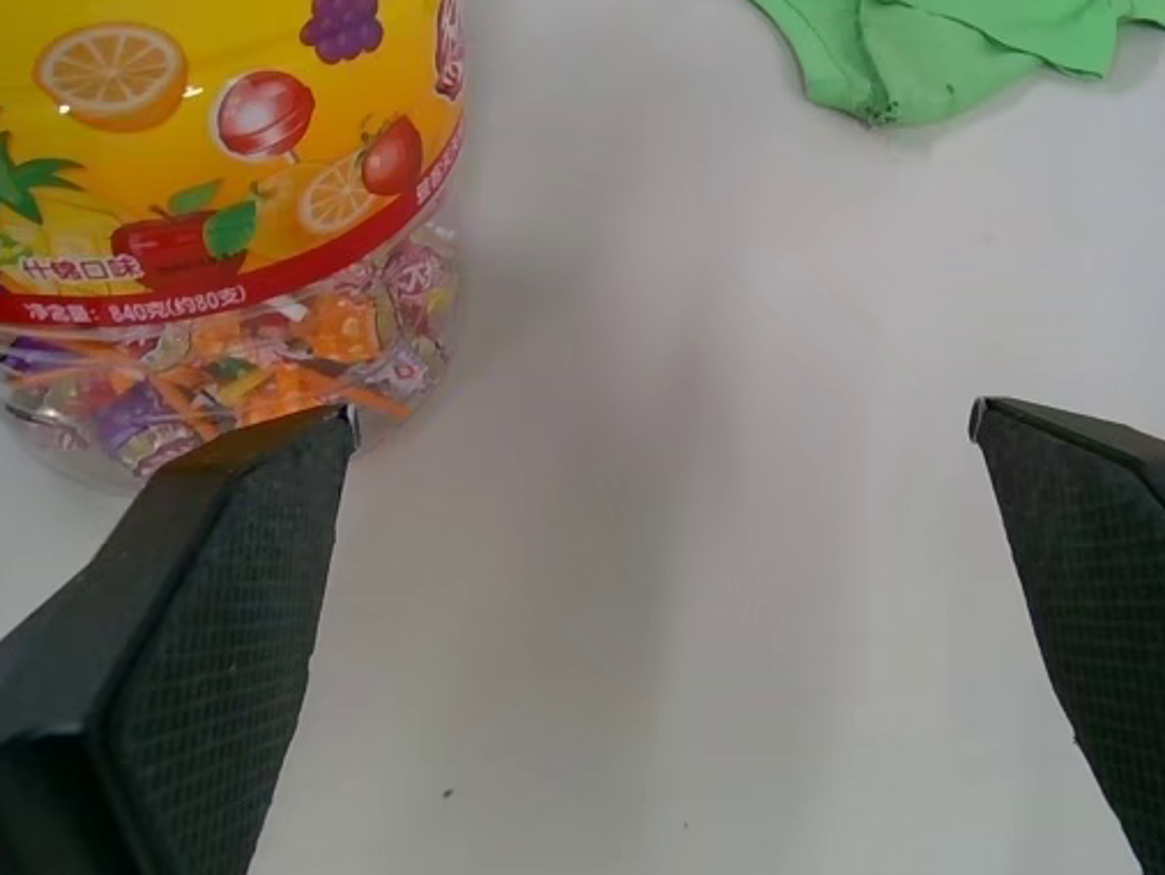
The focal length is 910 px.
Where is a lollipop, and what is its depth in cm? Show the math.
Position in the image: (265, 111)
Edge pixels: (249, 157), (278, 72)
Size in pixels = √((278 − 249)² + (157 − 72)²) = 90 px
True size ≈ 1.7 cm
Depth = focal length × true size ÷ size in pixels = 910 × 1.7 ÷ 90 = 17.2 cm
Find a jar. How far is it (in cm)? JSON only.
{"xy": [185, 70], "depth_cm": 14.6}
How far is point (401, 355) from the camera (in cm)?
24.4
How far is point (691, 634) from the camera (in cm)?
23.4
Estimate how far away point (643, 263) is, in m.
0.31
